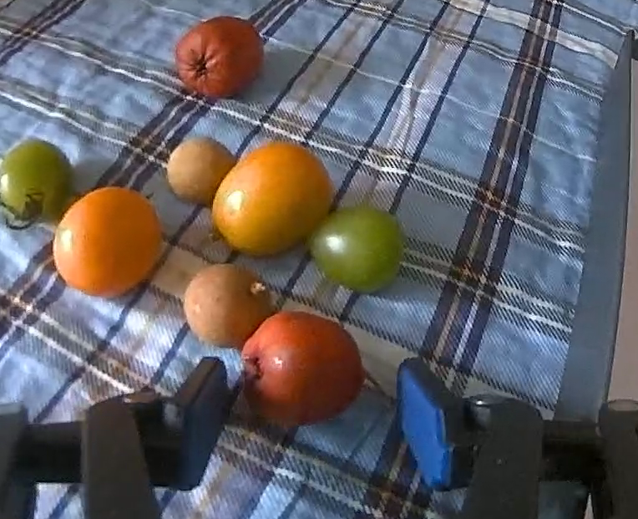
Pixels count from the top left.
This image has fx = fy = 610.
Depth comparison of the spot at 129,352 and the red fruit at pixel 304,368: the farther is the spot at 129,352.
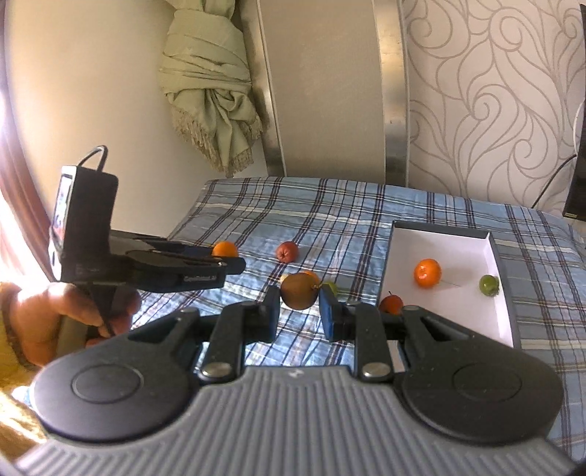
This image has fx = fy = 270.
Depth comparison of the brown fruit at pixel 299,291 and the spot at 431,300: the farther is the spot at 431,300.
